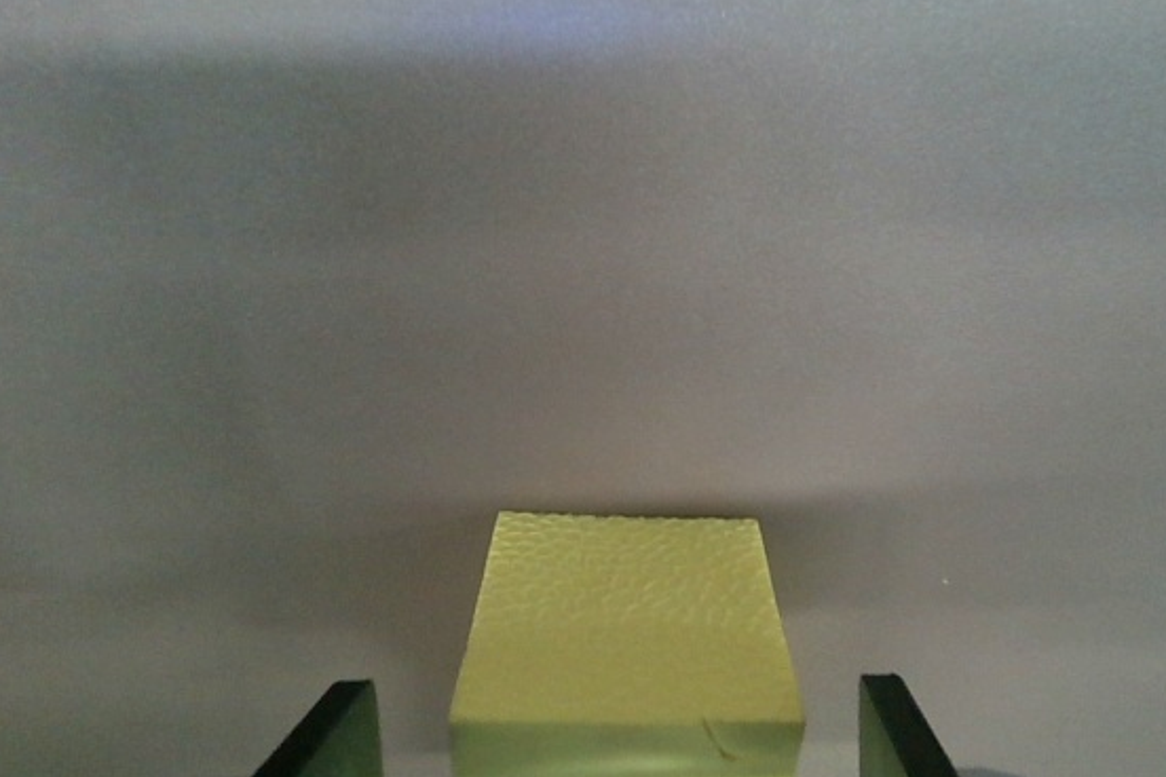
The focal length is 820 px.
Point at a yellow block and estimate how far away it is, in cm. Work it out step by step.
Position in the image: (624, 721)
Edges: (455, 704), (799, 704)
Apparent size = 799 − 455 = 344 px
True size ≈ 5.8 cm
Depth = focal length × true size / apparent size = 820 × 5.8 / 344 = 13.8 cm
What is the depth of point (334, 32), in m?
0.14
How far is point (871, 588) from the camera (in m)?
0.20
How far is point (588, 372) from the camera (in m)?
0.17
